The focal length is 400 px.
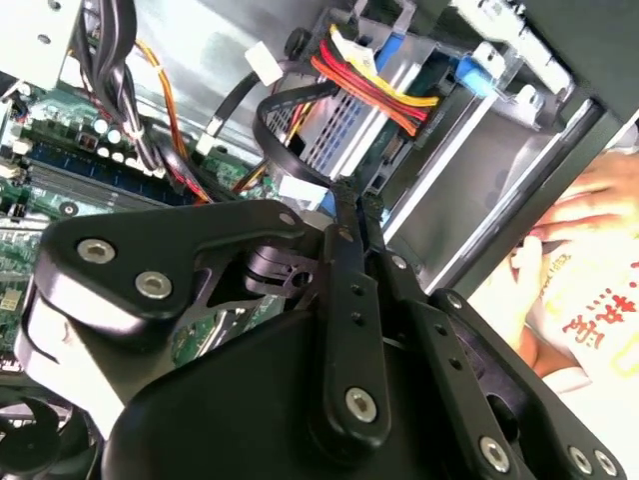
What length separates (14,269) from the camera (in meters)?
0.292

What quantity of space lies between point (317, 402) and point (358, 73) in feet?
0.449

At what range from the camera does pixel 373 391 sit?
6.7 cm

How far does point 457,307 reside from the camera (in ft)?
0.377

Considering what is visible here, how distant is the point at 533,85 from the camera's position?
0.585ft

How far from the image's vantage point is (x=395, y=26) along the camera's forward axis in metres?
0.194

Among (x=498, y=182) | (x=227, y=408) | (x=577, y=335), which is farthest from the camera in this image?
(x=577, y=335)

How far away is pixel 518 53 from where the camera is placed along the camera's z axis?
0.158 meters

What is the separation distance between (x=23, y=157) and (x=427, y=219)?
0.834ft

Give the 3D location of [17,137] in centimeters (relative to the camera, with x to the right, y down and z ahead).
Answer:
(-18.5, -6.2, 24.2)

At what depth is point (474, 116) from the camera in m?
0.184

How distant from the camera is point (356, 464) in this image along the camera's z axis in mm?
61

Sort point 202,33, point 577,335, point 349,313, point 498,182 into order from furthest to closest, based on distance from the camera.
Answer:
point 577,335 → point 202,33 → point 498,182 → point 349,313

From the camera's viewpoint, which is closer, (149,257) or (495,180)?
(149,257)

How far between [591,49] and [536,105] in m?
0.031

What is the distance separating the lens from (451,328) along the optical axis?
0.308ft

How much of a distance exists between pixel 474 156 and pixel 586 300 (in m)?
0.468

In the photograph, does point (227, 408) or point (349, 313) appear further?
point (349, 313)

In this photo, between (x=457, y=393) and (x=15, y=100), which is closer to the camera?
(x=457, y=393)

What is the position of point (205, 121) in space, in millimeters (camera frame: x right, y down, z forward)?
(-83, -86, 292)

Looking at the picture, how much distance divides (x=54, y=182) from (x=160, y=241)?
0.219 m

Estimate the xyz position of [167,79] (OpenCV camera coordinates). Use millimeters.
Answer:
(-95, -100, 250)

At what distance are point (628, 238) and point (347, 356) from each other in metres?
0.654
